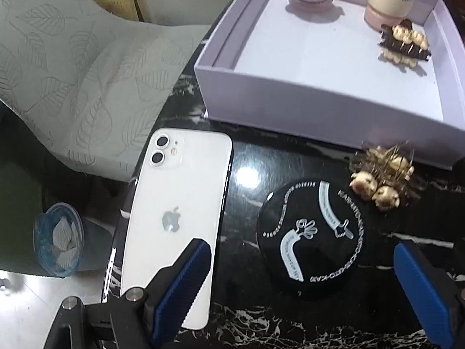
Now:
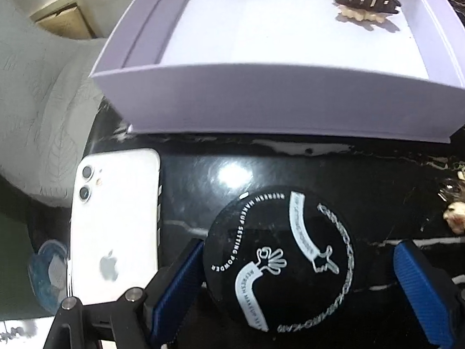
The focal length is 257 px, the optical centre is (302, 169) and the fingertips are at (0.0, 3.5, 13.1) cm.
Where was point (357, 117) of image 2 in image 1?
[385, 139]
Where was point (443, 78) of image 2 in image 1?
[453, 121]
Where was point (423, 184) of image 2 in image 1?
[426, 197]
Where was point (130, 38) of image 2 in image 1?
[221, 42]
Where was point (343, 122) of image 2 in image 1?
[373, 142]
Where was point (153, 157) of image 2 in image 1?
[227, 141]
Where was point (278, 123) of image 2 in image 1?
[326, 134]
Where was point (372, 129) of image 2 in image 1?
[394, 151]
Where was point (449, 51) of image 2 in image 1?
[462, 99]
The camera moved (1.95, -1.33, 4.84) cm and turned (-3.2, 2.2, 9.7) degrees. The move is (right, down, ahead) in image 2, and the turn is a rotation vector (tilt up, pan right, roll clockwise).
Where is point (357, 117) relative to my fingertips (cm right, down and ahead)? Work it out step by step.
Same point in image 1: (385, 139)
Lens distortion: too large to triangulate
Depth ~ 13.2 cm
Right of the camera = (x - centre x) * depth / focal length = (357 - 302) * 13.2 / 257 = 2.8 cm
Down from the camera = (y - centre y) * depth / focal length = (117 - 169) * 13.2 / 257 = -2.7 cm
Offset = (right, down, depth) - fingertips = (2.8, -2.7, 13.2) - (0.0, 3.5, 13.1) = (2.8, -6.2, 0.1) cm
Between the fingers? no
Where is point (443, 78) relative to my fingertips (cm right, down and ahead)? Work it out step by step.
Same point in image 1: (453, 121)
Lens distortion: too large to triangulate
Depth ~ 15.2 cm
Right of the camera ~ 9.8 cm
Down from the camera ~ -6.3 cm
Offset = (right, down, depth) - fingertips = (9.8, -6.3, 15.2) - (0.0, 3.5, 13.1) = (9.8, -9.8, 2.1) cm
Between the fingers? no
